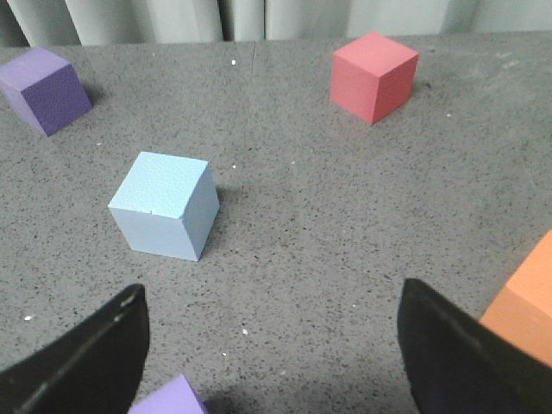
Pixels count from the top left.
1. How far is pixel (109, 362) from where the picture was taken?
3.5 in.
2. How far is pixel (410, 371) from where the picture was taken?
4.3 in.
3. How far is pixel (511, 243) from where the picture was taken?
13.7 in.
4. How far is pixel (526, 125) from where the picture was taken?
17.1 in.
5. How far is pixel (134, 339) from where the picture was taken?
4.0 in.
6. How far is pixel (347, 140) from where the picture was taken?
17.1 in.
